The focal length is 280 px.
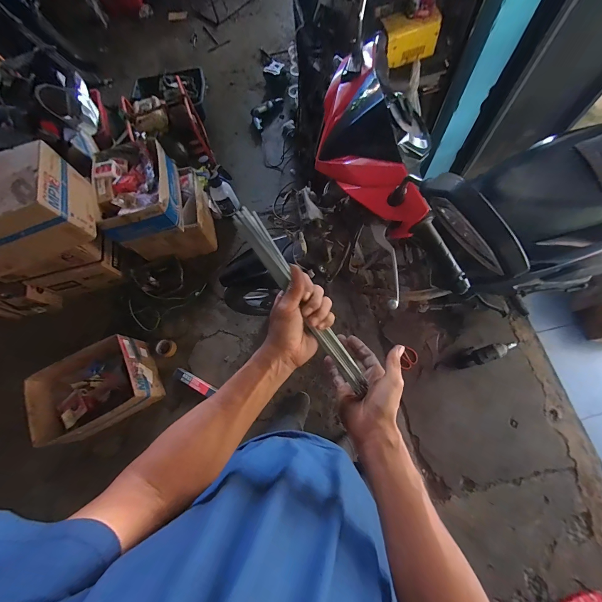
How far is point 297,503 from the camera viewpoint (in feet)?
1.096

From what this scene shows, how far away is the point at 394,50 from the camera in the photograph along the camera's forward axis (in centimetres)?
101.0

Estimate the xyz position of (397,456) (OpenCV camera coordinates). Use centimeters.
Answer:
(11.8, 19.2, 34.6)

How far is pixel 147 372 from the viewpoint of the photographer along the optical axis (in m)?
1.460

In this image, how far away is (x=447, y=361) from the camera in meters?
1.401

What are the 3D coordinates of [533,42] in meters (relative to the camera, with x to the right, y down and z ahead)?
(0.840, -0.935, 1.018)

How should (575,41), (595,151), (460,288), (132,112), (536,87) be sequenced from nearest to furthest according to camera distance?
(460,288) → (595,151) → (575,41) → (536,87) → (132,112)

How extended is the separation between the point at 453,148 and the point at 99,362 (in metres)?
2.220

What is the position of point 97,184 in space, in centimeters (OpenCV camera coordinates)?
(-98.9, -56.6, 137.1)

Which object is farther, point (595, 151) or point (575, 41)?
point (575, 41)

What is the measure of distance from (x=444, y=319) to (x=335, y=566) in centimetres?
134.3

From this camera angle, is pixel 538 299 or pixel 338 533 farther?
pixel 538 299

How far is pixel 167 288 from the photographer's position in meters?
1.636

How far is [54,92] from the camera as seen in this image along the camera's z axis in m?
1.264

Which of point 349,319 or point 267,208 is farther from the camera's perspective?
point 267,208

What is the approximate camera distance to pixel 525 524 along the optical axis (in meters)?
1.145

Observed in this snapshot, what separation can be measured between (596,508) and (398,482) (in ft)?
5.097

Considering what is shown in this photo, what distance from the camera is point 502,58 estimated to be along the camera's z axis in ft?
3.486

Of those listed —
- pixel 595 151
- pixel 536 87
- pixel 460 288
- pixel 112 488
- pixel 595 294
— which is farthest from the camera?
pixel 595 294

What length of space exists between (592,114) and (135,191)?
247.4 centimetres

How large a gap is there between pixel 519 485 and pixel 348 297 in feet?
3.631

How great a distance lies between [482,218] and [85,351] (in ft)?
5.900

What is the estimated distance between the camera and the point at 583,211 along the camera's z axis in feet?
2.491
